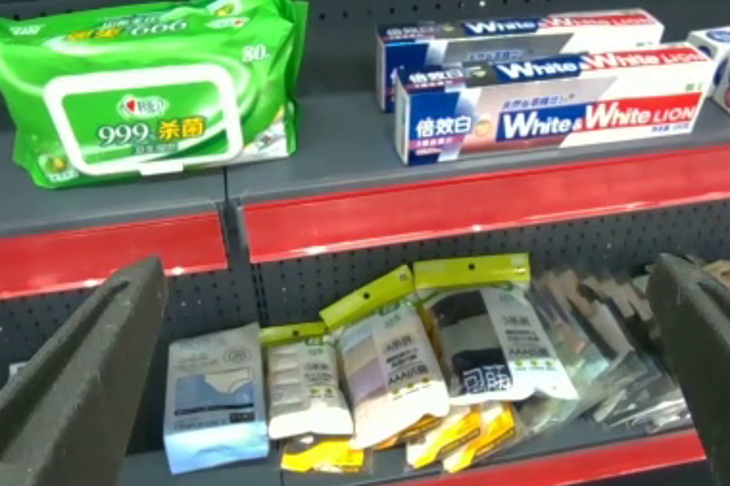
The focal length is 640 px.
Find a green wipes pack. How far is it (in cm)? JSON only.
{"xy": [146, 87], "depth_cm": 38.4}
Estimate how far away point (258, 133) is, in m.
0.43
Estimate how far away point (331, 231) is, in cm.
42.7
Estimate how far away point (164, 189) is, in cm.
43.4
